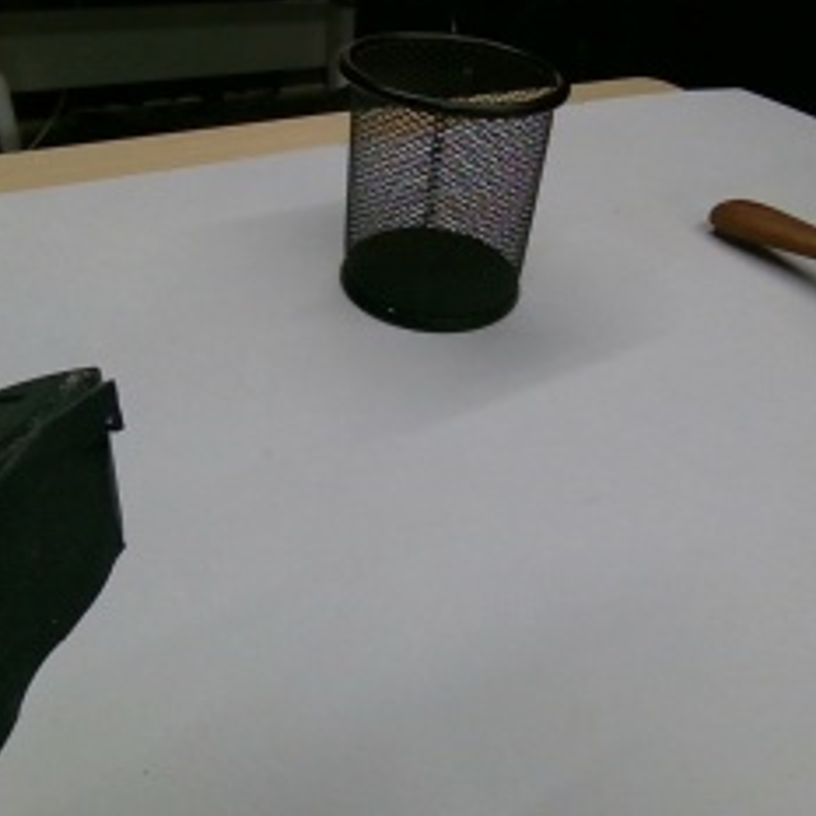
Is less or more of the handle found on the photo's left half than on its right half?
less
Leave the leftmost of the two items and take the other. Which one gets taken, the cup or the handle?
the handle
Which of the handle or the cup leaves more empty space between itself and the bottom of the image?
the cup
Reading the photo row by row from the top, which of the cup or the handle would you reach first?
the cup
